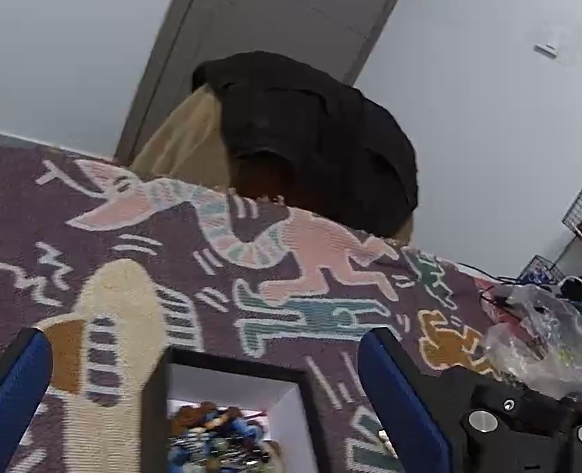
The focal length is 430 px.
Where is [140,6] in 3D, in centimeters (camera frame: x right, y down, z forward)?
(-52.0, -84.7, 132.9)

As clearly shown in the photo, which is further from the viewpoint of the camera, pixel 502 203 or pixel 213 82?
pixel 502 203

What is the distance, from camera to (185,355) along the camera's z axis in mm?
252

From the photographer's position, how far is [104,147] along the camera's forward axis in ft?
5.381

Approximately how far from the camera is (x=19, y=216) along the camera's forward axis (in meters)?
0.322

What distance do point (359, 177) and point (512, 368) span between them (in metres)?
0.426

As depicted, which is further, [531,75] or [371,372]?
[531,75]

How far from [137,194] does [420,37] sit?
4.872 feet

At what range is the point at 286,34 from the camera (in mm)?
1608

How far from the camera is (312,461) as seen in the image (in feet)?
0.809

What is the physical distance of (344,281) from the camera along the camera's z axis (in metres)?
0.533

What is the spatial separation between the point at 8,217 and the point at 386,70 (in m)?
1.662

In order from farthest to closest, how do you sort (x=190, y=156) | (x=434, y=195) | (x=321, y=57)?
(x=321, y=57)
(x=434, y=195)
(x=190, y=156)

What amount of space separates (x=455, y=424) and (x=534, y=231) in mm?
1167

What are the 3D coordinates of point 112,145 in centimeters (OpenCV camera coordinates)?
(-74.0, -38.5, 164.9)

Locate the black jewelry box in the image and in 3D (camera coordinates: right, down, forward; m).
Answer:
(154, 453), at (-0.069, 0.122, 0.206)

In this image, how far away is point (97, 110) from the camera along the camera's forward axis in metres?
1.523

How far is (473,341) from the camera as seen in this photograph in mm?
587
